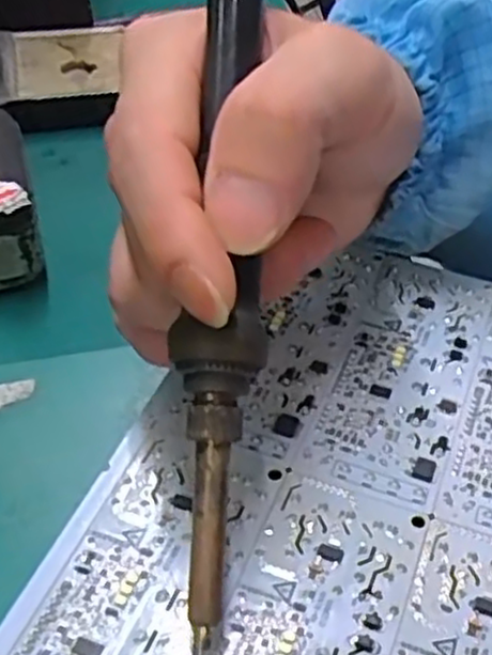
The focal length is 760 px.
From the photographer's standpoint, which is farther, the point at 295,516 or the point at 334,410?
the point at 334,410

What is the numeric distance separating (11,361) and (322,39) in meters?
0.16

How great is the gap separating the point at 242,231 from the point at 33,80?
266mm

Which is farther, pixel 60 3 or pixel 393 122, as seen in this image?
pixel 60 3

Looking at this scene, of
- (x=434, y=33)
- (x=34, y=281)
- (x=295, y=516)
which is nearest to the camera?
(x=295, y=516)

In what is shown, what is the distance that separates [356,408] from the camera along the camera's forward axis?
0.751 feet

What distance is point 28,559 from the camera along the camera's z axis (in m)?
0.21

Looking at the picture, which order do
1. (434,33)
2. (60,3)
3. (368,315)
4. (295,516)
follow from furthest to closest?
(60,3), (368,315), (434,33), (295,516)

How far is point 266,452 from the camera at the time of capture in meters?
0.22

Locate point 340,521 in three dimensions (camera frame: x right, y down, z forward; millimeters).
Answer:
(26, 53, 200)

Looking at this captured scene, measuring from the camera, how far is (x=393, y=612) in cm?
18.1

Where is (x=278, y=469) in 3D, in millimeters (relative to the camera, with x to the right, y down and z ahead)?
(9, 41, 213)

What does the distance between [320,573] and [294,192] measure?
3.74 inches

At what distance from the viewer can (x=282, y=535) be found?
197 mm

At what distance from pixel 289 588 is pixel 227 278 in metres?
0.08

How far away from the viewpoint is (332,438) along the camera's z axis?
0.22 meters

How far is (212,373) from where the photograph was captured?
16.9 cm

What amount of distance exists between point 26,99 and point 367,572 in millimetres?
283

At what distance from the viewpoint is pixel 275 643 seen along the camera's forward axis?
0.573 feet

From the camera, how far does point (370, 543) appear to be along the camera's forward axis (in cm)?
19.5

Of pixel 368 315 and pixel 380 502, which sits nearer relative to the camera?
pixel 380 502

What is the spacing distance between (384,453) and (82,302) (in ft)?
0.46

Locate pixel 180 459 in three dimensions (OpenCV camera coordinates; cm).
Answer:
(-1.9, 3.8, 21.5)
